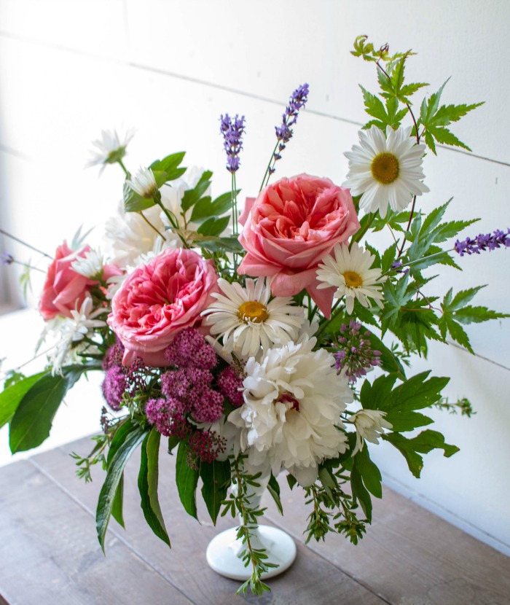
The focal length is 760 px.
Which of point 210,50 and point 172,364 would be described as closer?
point 172,364

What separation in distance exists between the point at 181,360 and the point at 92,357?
22cm

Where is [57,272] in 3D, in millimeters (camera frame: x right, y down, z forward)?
(-225, -35, 868)

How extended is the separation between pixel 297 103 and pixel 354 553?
0.53 metres

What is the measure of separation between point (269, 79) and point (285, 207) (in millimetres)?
495

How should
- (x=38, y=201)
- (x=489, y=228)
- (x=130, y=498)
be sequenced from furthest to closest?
1. (x=38, y=201)
2. (x=130, y=498)
3. (x=489, y=228)

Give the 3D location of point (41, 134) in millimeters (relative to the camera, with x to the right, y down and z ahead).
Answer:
(-492, -386, 1748)

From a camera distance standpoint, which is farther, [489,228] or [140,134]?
[140,134]

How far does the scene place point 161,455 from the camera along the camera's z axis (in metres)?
1.14

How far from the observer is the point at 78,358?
914 mm

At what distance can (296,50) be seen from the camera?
3.48 ft

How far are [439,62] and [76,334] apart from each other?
512 millimetres

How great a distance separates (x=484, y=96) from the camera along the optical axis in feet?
2.74

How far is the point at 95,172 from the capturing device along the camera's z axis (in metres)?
1.58

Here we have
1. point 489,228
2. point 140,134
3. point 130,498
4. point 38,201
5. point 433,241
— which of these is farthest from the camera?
point 38,201

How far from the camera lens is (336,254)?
66cm

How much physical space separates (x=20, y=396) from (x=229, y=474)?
0.30m

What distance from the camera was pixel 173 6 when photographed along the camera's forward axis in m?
1.28

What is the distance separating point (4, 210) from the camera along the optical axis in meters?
1.99

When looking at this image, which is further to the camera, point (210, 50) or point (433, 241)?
point (210, 50)

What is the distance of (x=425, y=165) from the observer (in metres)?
0.92

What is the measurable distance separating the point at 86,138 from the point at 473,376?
39.4 inches

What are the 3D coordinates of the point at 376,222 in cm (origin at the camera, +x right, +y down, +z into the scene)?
(12, -8, 76)
